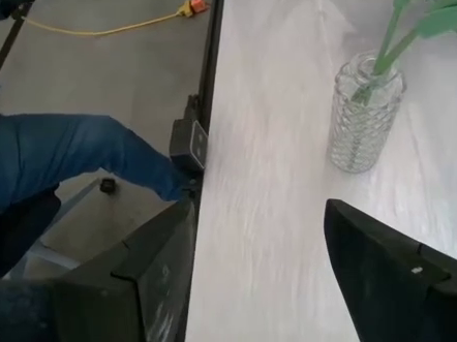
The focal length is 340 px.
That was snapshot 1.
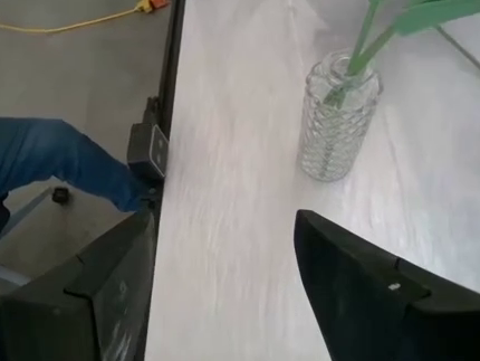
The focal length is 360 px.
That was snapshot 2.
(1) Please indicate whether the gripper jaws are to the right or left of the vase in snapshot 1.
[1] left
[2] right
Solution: 1
